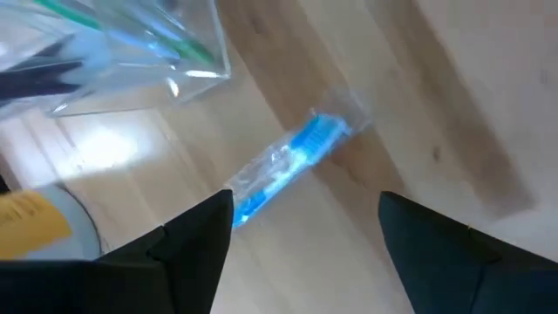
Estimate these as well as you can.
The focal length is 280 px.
[INFO] gripper advance to level with the wrapped blue toothbrush seen at (283,170): 62 millimeters.
[INFO] sideways offset of the wrapped blue toothbrush seen at (283,170) from fingertips: 9 millimeters left.
